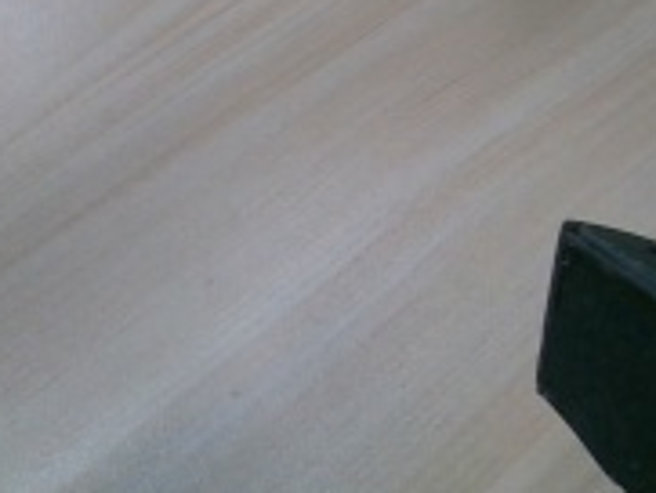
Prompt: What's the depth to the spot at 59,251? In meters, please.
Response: About 0.162 meters.

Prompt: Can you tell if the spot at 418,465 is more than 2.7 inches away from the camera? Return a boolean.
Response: True

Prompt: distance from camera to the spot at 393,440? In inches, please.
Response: About 6.1 inches.

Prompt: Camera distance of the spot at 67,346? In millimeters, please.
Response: About 151 millimeters.

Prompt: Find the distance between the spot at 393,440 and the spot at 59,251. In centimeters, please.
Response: About 7.7 centimeters.

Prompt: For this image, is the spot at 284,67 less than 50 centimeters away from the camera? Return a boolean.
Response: True

